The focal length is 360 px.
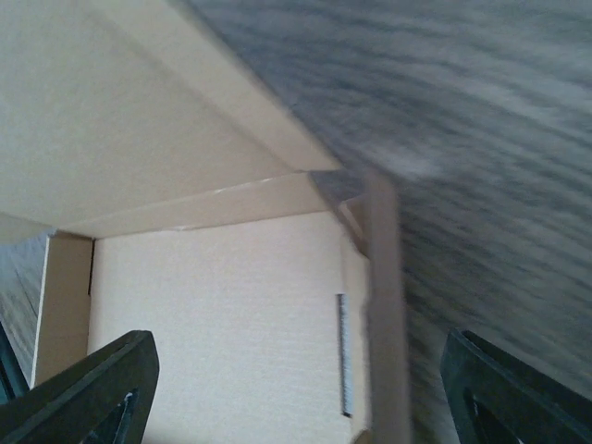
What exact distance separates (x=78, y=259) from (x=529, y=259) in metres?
0.267

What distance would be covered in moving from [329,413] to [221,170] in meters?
0.111

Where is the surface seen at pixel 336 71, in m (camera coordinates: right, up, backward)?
(0.020, 0.073, -0.175)

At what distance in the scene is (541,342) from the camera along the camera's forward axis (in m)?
0.118

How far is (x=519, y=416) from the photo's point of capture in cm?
6.8

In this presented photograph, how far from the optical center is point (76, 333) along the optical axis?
246 millimetres

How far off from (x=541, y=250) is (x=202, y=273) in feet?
0.524

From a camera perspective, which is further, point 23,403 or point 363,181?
point 363,181

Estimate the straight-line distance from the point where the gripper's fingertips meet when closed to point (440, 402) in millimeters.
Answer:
71

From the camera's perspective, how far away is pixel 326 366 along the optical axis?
15.6 cm

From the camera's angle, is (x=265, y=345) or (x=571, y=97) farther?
(x=265, y=345)

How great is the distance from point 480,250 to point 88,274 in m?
0.251

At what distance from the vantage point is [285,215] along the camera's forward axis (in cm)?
17.9

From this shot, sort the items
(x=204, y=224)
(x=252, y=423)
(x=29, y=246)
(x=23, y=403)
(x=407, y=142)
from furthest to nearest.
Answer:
(x=29, y=246)
(x=204, y=224)
(x=252, y=423)
(x=407, y=142)
(x=23, y=403)

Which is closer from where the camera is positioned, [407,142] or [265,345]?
[407,142]

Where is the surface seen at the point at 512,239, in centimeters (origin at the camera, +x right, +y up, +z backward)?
(7.7, -0.6, -12.7)

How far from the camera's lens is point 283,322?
17.1 centimetres

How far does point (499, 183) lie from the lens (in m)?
0.131

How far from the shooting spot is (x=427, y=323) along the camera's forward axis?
138 millimetres

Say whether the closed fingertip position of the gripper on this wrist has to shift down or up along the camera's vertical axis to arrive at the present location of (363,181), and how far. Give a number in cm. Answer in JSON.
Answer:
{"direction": "up", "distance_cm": 5.2}

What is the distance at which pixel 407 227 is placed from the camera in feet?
0.482

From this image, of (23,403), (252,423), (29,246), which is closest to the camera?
(23,403)

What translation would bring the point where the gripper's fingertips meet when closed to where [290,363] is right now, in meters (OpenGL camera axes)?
(-0.003, -0.031, -0.071)

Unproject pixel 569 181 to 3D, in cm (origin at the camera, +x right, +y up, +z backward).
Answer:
(9.3, 1.4, -12.0)

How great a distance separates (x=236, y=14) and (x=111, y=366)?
0.697 feet

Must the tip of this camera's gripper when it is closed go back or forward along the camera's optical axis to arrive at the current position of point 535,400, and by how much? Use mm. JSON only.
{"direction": "back", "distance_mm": 32}
